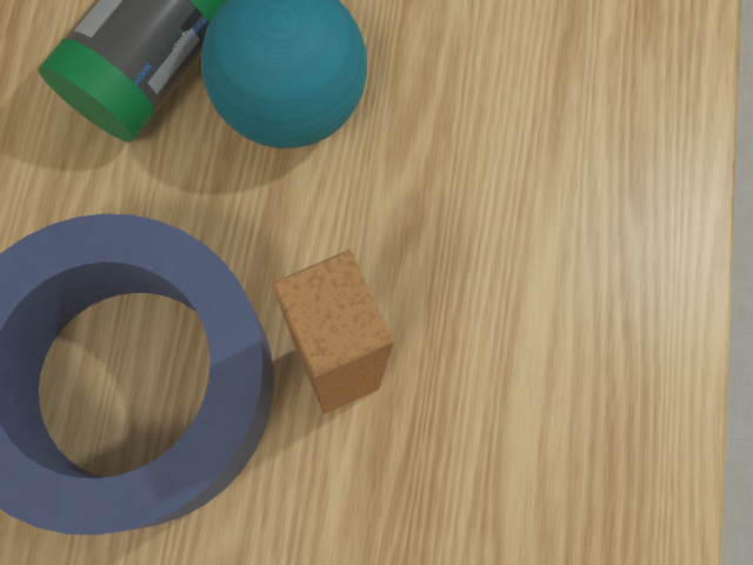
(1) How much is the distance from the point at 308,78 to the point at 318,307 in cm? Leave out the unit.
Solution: 11.3
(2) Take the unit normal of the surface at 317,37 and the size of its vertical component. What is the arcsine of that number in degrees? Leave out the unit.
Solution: 66
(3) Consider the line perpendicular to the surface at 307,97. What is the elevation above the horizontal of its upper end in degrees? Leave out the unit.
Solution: 39
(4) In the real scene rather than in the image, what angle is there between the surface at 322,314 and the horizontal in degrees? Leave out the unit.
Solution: 0
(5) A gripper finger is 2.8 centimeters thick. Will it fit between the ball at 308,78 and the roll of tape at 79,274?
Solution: Yes
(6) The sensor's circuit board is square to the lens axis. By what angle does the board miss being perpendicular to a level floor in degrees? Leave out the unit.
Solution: 76
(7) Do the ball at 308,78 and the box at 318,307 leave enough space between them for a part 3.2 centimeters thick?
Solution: Yes
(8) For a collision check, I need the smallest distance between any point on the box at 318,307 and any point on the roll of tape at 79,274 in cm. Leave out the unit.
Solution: 1.0
